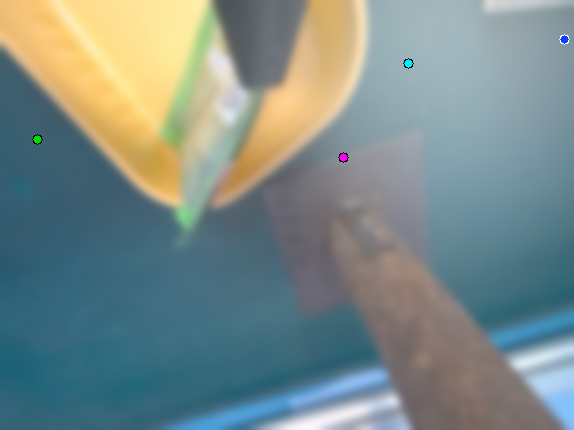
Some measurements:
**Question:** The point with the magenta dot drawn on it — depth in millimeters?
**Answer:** approximately 261 millimeters

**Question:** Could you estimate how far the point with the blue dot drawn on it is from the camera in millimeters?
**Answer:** approximately 248 millimeters

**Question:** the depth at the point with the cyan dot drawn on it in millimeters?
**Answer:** approximately 240 millimeters

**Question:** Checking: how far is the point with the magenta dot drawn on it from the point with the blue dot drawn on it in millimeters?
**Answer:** approximately 187 millimeters

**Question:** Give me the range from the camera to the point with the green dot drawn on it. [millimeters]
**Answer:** approximately 225 millimeters

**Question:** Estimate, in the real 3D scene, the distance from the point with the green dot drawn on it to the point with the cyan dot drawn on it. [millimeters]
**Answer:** approximately 296 millimeters

